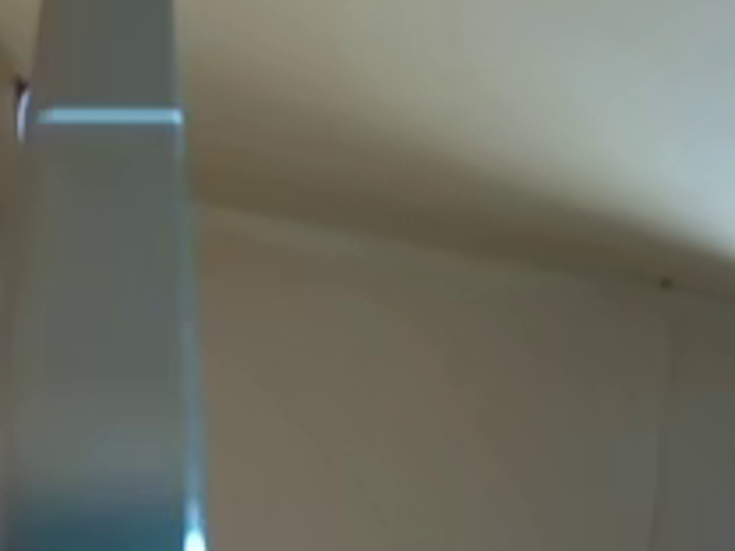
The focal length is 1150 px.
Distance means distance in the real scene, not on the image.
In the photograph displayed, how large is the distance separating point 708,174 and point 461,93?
213 millimetres

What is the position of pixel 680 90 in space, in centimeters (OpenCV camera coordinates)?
(19.5, -12.0, 79.9)

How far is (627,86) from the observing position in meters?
0.809

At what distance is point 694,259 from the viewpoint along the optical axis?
1.157m

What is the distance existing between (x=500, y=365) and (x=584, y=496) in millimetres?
148

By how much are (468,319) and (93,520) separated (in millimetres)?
1155

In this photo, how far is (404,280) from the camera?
3.967 feet

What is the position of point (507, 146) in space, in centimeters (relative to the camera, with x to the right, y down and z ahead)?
(10.3, -10.0, 93.7)

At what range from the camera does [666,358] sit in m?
1.220

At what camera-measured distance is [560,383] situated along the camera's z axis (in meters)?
1.204

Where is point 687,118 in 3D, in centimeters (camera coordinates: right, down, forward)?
(21.0, -10.6, 84.1)

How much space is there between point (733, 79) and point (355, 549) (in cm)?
57.6

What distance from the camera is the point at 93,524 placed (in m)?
0.058

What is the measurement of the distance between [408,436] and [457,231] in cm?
20.8

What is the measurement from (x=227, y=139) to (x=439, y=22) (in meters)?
0.325

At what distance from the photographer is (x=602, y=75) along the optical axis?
0.795 metres

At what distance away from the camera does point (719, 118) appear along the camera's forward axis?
32.93 inches

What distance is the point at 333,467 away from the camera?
115.1 centimetres
